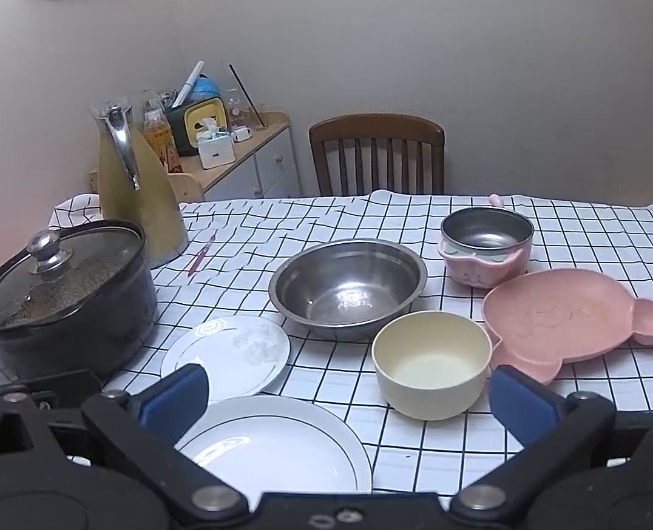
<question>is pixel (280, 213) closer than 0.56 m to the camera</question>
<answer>No</answer>
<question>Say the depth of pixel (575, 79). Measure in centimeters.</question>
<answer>Around 109.9 cm</answer>
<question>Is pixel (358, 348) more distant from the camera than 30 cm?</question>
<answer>Yes</answer>
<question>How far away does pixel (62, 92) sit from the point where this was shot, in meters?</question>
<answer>Around 0.930 m</answer>
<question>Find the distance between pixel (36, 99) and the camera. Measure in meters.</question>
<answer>Around 0.855 m</answer>
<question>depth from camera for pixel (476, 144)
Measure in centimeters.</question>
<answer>Around 129.6 cm</answer>
